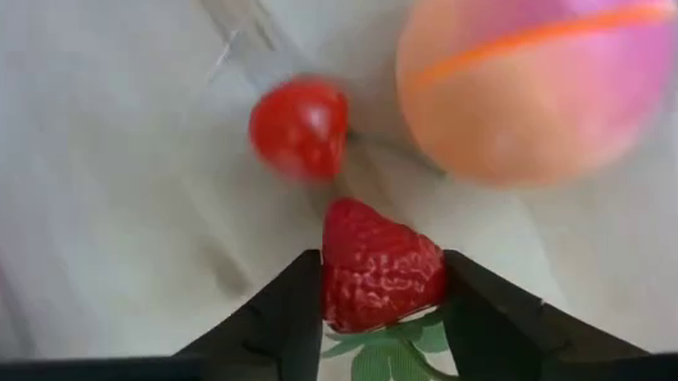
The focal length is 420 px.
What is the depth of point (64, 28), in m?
0.113
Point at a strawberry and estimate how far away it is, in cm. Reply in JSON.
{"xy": [382, 260], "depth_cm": 9.8}
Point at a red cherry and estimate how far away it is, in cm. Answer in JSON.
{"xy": [297, 126], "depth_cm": 10.2}
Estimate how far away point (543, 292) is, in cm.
13.5
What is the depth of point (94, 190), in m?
0.128
